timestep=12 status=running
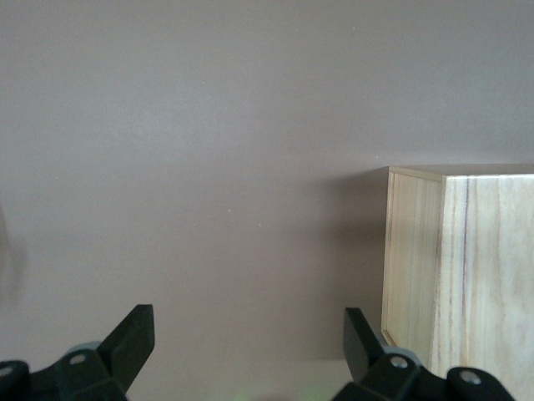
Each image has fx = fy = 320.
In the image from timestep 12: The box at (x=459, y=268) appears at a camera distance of 16.9 inches.
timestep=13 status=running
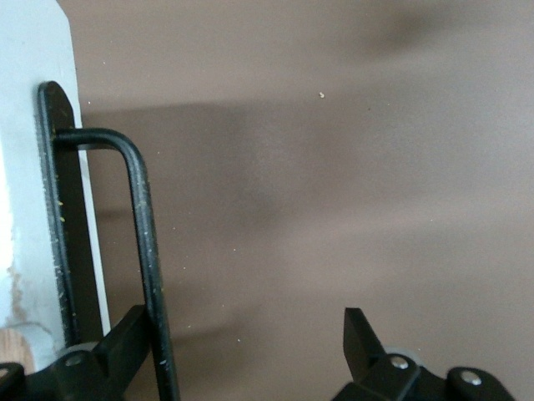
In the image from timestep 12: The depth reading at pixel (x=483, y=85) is 23.3 inches.
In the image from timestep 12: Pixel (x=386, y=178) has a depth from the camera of 24.5 inches.
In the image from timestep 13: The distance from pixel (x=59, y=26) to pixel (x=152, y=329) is 6.2 inches.
